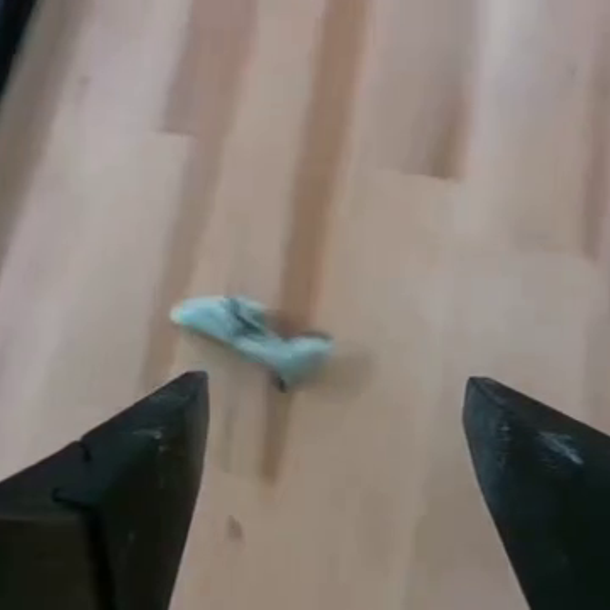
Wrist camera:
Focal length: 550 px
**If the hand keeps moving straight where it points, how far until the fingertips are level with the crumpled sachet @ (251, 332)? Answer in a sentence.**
The forward distance from the fingertips along the gripper's axis to the crumpled sachet @ (251, 332) is 8 cm.

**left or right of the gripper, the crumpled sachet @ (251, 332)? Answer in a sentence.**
For alignment with the crumpled sachet @ (251, 332), the direction of travel is left.

